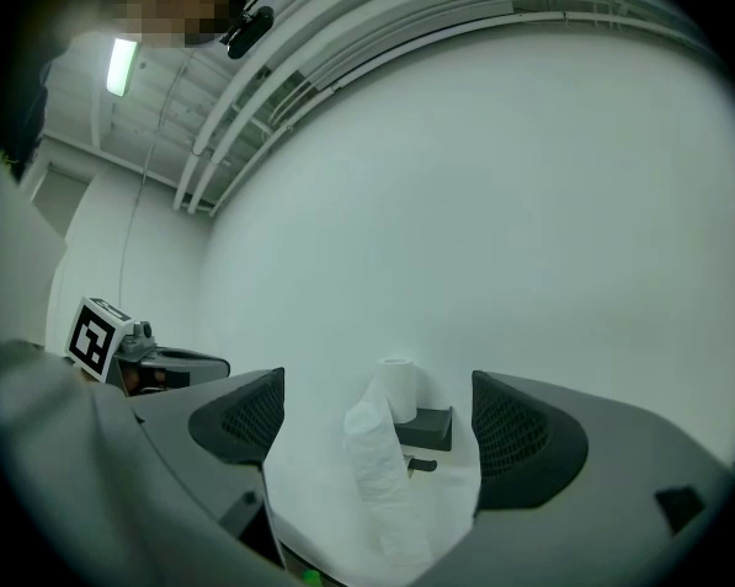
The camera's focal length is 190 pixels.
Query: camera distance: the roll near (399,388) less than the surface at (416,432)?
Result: Nope
